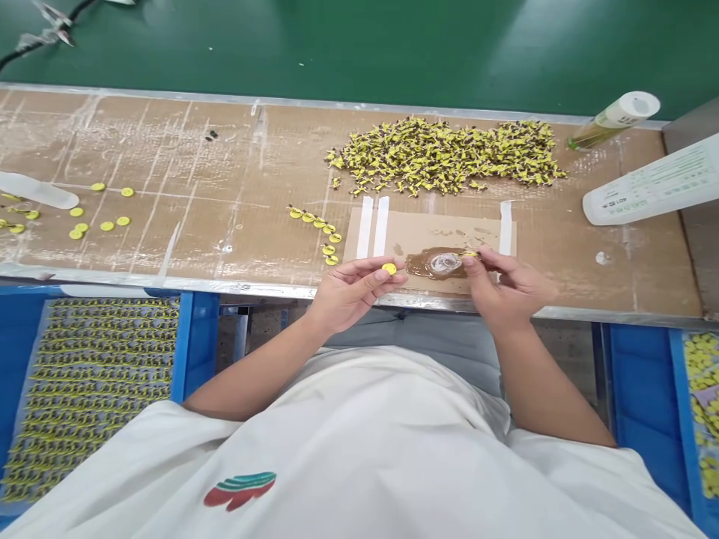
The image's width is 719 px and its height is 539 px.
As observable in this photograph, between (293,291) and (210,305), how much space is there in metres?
0.33

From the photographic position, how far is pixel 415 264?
332 mm

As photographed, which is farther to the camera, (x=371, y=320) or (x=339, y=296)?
(x=371, y=320)

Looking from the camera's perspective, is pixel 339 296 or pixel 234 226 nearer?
pixel 339 296

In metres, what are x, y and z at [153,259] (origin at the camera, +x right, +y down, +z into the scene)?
(-0.297, -0.020, 0.331)

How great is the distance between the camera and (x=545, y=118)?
0.38 m

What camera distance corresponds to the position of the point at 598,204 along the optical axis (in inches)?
12.95

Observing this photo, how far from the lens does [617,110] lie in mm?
302

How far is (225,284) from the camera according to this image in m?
0.33

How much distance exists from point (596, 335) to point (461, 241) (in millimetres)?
547

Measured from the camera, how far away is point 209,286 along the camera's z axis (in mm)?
328

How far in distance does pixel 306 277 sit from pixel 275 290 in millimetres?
49

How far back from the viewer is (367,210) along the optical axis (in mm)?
348

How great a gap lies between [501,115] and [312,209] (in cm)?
37.2

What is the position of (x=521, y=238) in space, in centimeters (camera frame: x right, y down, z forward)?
(23.4, -5.9, 34.2)

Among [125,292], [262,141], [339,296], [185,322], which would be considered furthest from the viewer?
[125,292]

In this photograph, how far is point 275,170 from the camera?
0.36 metres

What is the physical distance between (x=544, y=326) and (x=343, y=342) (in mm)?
1111

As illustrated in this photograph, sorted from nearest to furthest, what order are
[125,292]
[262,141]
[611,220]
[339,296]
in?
1. [339,296]
2. [611,220]
3. [262,141]
4. [125,292]

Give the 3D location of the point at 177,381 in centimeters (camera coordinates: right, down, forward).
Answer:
(-31.9, 26.0, 40.7)

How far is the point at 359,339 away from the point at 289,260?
0.737 ft

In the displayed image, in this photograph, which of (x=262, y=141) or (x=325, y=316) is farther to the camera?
(x=262, y=141)

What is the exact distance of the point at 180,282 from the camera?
1.081 ft
